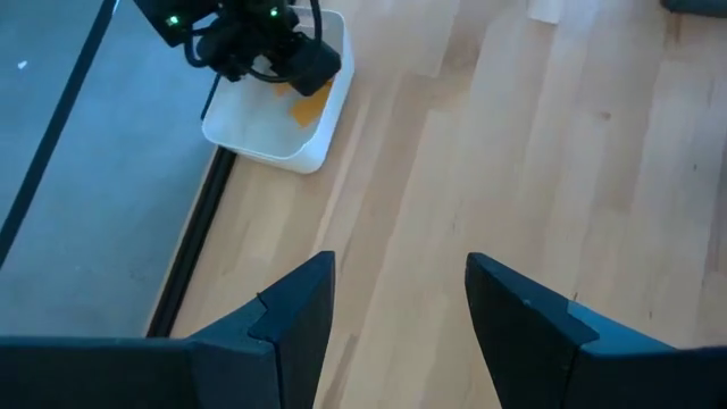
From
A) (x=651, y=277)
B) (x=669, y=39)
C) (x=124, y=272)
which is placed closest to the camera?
(x=651, y=277)

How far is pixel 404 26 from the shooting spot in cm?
54.8

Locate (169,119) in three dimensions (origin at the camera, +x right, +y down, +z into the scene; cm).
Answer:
(-81.7, -36.8, 151.4)

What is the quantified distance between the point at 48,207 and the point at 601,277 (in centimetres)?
189.1

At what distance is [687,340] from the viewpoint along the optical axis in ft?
1.412

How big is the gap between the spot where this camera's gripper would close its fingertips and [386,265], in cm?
37.5

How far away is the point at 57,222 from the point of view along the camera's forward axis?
4.787ft

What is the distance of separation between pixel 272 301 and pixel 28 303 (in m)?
1.872

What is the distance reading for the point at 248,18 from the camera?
38.8 cm

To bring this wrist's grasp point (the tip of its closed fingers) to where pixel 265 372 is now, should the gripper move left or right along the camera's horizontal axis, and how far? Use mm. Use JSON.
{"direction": "left", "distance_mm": 25}

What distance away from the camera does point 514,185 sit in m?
0.485

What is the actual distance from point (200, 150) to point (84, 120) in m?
0.569

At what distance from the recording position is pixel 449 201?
489mm

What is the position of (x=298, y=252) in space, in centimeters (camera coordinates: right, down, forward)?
(-9.2, 5.9, 49.4)

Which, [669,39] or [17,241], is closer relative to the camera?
[669,39]

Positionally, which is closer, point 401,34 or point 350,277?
point 350,277

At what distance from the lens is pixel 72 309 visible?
1.376m

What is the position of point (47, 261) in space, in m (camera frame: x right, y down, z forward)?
(-1.255, 0.209, 1.427)

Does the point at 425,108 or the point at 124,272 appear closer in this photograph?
the point at 425,108

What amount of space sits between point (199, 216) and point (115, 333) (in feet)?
3.865

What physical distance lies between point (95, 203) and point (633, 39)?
5.762 ft

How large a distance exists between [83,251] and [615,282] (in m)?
1.719

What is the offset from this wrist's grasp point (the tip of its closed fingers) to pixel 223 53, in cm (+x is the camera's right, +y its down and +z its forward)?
(-16.4, -18.4, 28.1)

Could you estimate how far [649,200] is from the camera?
18.32 inches

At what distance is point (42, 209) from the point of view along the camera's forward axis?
4.847 ft

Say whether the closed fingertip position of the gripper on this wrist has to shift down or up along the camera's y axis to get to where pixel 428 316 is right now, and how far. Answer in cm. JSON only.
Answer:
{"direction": "down", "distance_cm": 11.6}

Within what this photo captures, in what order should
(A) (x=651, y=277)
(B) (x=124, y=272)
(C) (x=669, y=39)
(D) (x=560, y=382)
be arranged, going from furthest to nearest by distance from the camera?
1. (B) (x=124, y=272)
2. (C) (x=669, y=39)
3. (A) (x=651, y=277)
4. (D) (x=560, y=382)
